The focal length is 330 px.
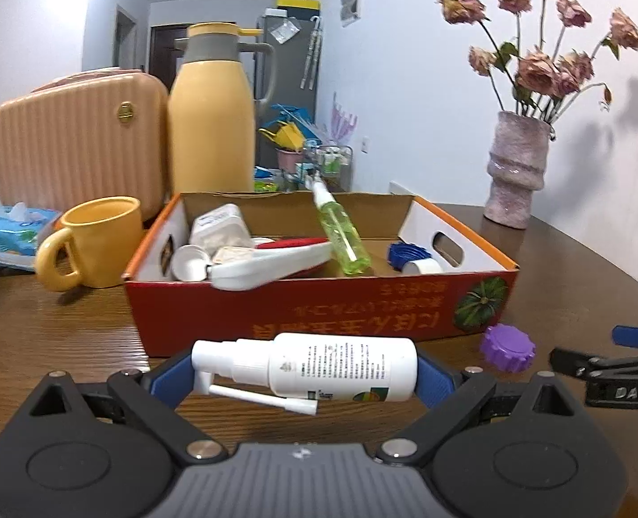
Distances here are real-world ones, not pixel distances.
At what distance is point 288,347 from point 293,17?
325.0cm

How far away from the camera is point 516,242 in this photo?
556mm

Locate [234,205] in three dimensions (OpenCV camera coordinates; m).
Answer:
(-0.104, -0.066, 0.403)

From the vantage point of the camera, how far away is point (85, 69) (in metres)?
1.84

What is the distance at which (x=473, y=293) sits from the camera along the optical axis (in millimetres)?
262

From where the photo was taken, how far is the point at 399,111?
1.50 meters

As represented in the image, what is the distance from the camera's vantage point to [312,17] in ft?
8.19

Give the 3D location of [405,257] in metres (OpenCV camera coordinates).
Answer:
(0.102, -0.002, 0.385)

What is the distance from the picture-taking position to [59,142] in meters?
0.35

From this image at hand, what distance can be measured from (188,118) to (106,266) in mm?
238

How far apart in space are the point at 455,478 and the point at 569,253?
69.6 centimetres

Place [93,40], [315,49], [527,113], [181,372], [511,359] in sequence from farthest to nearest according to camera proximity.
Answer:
1. [315,49]
2. [93,40]
3. [527,113]
4. [511,359]
5. [181,372]

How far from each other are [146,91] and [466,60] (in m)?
1.10

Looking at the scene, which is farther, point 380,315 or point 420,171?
point 420,171

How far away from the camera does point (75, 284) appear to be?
0.29 meters

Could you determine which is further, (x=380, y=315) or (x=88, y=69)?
(x=88, y=69)

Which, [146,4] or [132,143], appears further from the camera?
[146,4]

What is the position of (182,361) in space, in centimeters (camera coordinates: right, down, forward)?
(-5.4, 4.1, 12.1)

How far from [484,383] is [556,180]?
86.5 cm

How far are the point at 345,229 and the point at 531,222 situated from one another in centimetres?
59.7

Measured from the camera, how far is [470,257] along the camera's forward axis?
0.34m

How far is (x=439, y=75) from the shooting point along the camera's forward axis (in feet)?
3.76

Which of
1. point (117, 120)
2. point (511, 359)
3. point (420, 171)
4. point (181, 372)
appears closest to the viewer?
point (181, 372)
